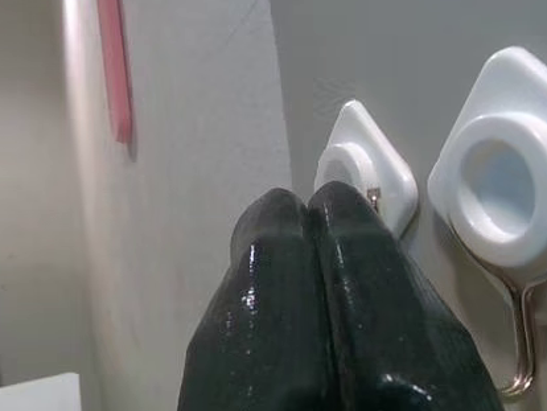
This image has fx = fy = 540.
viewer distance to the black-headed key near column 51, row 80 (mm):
not in this picture
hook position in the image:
column 541, row 177
